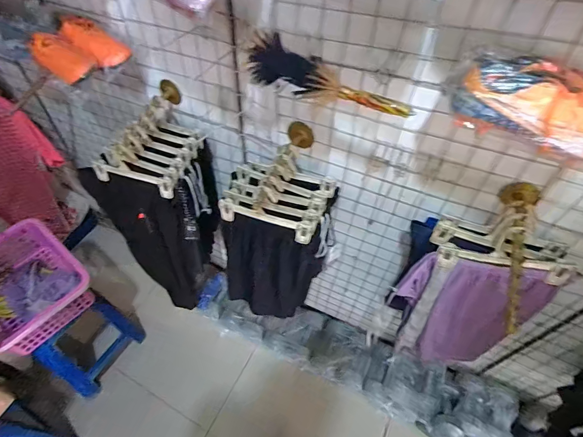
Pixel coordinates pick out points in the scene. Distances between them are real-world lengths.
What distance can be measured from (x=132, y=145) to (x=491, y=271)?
0.933m

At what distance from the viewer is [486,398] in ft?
4.057

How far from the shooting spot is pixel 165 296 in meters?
1.546

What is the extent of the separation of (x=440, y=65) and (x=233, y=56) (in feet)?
1.446

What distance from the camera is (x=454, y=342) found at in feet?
3.251

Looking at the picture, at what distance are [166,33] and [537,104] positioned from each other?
2.570ft

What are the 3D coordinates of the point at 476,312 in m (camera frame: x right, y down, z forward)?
(0.465, 0.239, 0.883)

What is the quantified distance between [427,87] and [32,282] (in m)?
1.291

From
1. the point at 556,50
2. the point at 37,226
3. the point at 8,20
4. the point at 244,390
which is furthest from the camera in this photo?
the point at 244,390

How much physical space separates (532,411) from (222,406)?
3.657 feet

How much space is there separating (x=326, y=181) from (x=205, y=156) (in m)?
0.424

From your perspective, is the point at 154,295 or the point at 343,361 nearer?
the point at 343,361

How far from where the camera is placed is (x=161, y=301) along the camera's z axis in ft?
5.025

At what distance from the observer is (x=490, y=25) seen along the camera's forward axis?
1.801ft

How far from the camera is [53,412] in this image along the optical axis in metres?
1.314

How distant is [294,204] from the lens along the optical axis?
83.4 cm

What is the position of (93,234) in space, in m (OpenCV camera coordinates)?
(-1.193, 0.097, 1.937)

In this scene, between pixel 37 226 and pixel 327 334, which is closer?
pixel 37 226

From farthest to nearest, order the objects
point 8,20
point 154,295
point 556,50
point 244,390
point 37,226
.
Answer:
point 154,295, point 244,390, point 37,226, point 8,20, point 556,50

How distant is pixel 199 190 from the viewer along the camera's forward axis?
1.007 m

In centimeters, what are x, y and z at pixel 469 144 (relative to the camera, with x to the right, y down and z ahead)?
(35.2, -14.8, 69.5)

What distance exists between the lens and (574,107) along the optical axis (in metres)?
0.452

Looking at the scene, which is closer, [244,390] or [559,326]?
[559,326]
